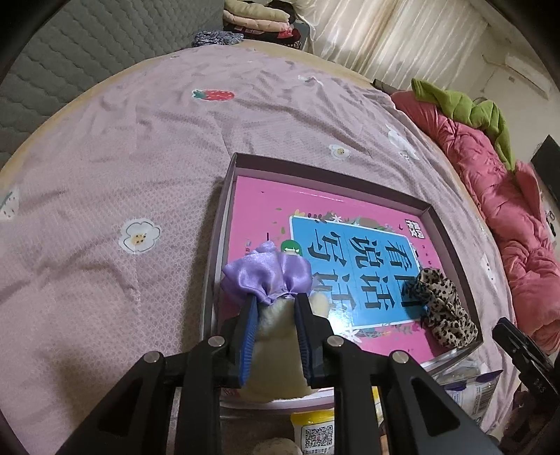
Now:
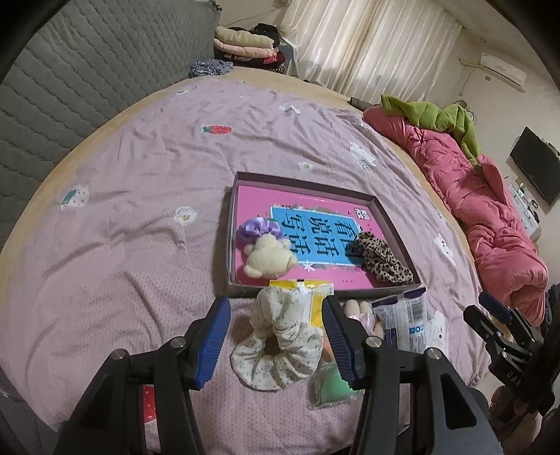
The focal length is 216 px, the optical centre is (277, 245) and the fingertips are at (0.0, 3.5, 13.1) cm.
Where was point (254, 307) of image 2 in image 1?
out of view
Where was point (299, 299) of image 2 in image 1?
out of view
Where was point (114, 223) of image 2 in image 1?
[39, 250]
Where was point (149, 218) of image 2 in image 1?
[79, 244]
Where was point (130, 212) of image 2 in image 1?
[56, 232]
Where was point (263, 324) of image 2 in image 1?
out of view
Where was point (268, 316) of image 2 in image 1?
out of view
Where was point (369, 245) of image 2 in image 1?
[440, 295]
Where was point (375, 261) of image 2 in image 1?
[441, 316]
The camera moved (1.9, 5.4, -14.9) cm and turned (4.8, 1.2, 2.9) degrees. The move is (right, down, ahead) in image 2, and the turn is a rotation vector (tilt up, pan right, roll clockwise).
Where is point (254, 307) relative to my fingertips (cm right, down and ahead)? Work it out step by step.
In image 1: out of view, so can't triangulate
Depth by eye ≈ 20.7 cm
Right of the camera ≈ -2.3 cm
Down from the camera ≈ 6.2 cm
From the fingertips = (right, down, depth) − fingertips = (-2.3, 6.2, 20.7) − (0.0, 3.5, 13.1) = (-2.3, 2.7, 7.6) cm
Would the fingertips close on that exact spot? no
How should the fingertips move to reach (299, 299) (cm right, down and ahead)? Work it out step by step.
In image 1: out of view, so can't triangulate
Depth by eye ≈ 19.2 cm
Right of the camera ≈ 2.0 cm
Down from the camera ≈ 5.0 cm
From the fingertips = (right, down, depth) − fingertips = (2.0, 5.0, 19.2) − (0.0, 3.5, 13.1) = (2.0, 1.5, 6.1) cm
Would the fingertips close on that exact spot? no
